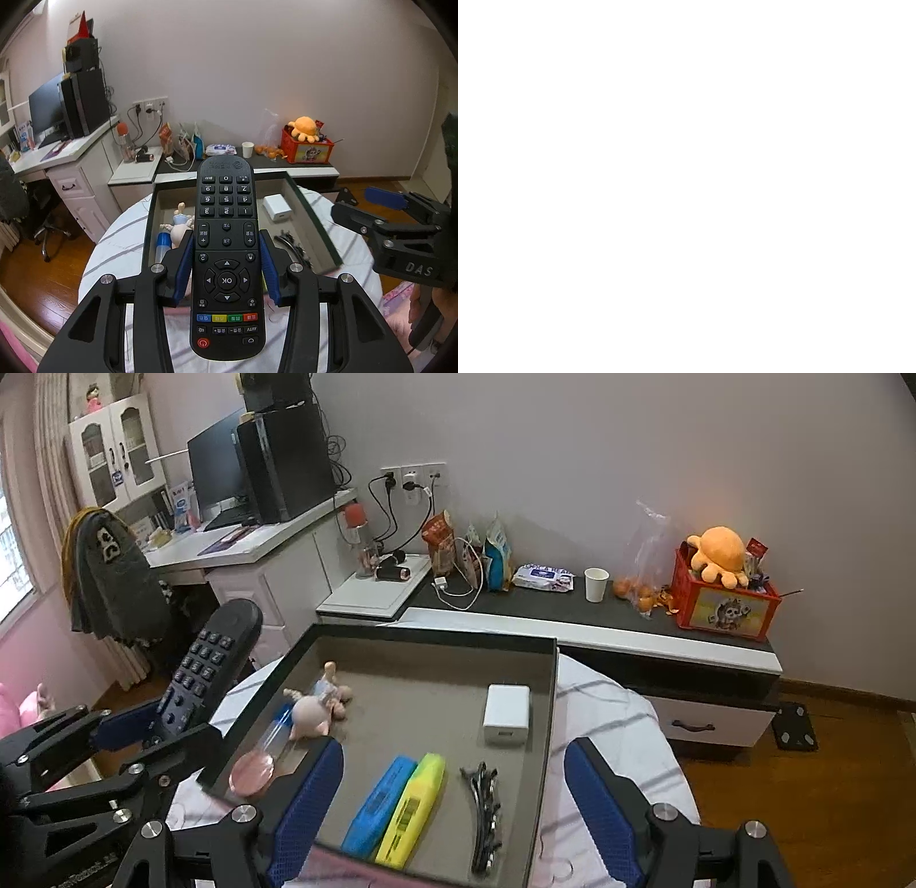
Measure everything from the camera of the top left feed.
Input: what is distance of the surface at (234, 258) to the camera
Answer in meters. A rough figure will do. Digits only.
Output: 0.10
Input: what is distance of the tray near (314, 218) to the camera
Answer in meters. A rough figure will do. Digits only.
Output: 0.27
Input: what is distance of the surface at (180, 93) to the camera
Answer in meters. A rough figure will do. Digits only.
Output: 0.97
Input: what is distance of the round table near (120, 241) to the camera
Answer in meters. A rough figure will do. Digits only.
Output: 0.29
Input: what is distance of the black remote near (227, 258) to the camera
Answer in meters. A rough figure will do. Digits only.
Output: 0.10
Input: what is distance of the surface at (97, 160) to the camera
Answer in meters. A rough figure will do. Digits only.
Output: 0.78
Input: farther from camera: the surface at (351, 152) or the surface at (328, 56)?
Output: surface at (351, 152)
